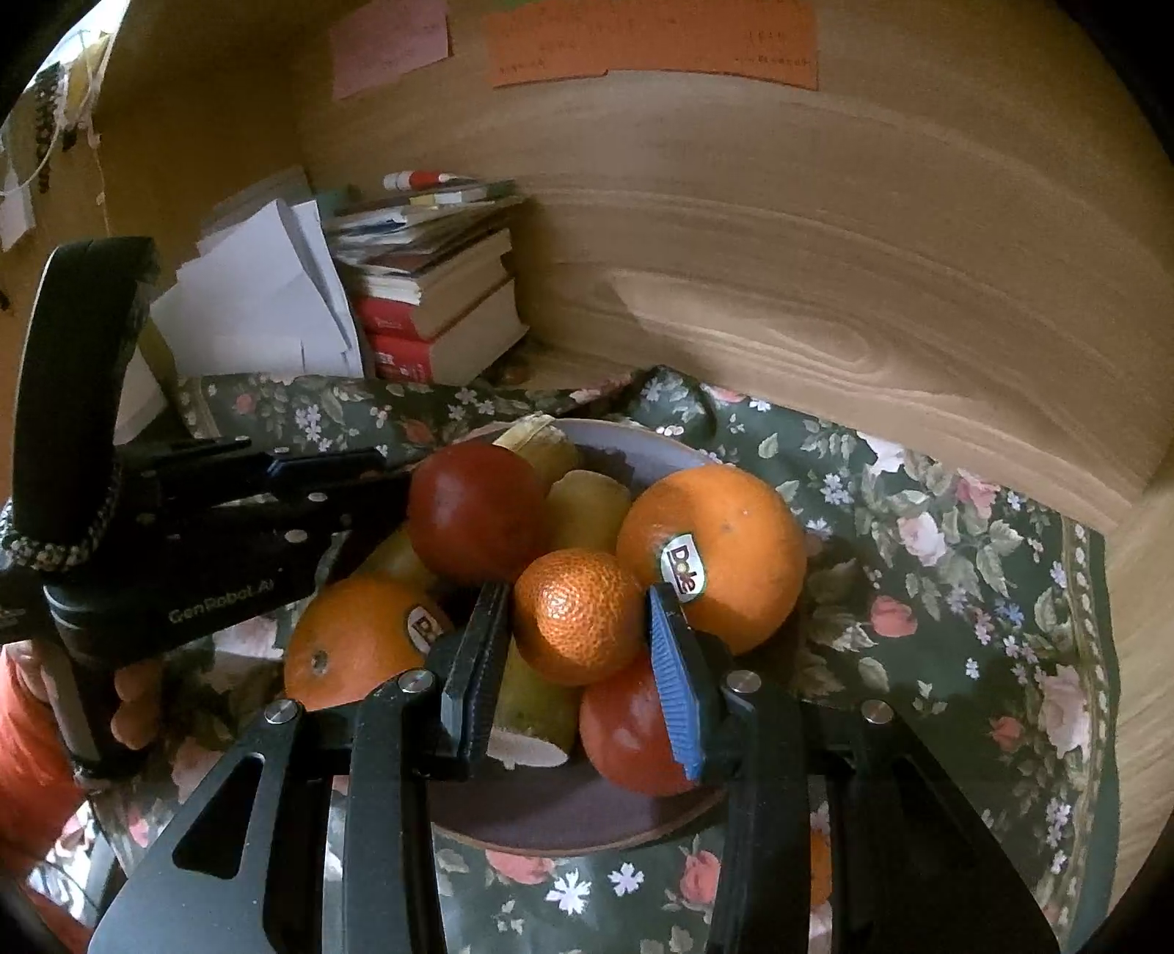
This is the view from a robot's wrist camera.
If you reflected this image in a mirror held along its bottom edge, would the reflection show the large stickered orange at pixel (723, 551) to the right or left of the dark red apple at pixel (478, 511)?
right
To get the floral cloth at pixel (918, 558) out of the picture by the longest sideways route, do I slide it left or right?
left
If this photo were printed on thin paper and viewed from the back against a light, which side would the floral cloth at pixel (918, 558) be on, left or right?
left
